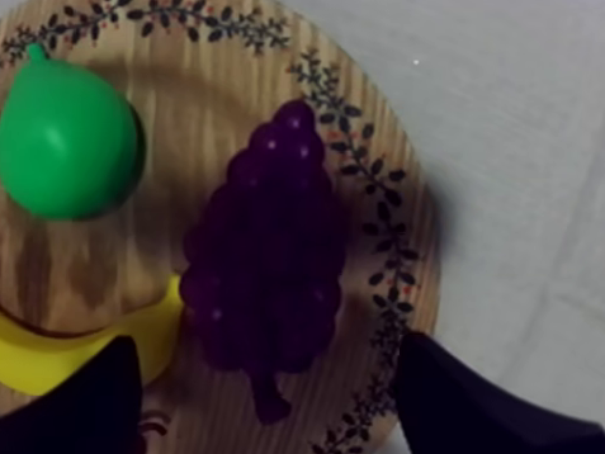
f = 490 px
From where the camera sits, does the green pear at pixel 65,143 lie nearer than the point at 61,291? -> Yes.
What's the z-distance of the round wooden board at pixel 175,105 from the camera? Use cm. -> The round wooden board at pixel 175,105 has a depth from the camera of 23.6 cm.
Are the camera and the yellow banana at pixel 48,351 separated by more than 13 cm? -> Yes.
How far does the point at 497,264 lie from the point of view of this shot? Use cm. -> Seen from the camera, the point at 497,264 lies at a depth of 24.1 cm.
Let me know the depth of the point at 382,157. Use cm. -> The depth of the point at 382,157 is 22.9 cm.
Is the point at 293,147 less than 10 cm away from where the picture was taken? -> No.
